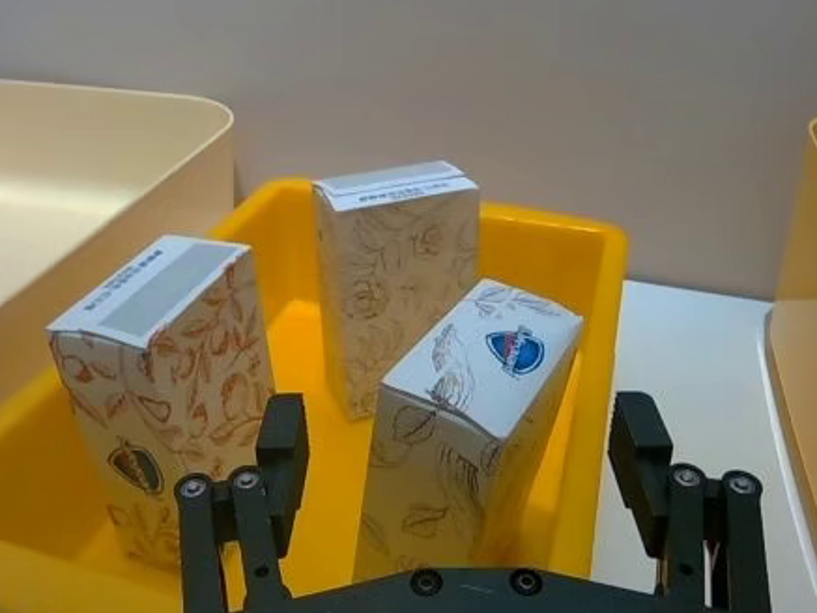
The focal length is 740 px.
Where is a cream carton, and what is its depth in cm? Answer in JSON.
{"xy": [161, 354], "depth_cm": 20.6}
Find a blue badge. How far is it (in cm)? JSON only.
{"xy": [518, 350], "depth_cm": 19.7}
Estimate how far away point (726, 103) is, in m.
0.379
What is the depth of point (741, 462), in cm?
31.3
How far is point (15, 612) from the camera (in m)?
0.167
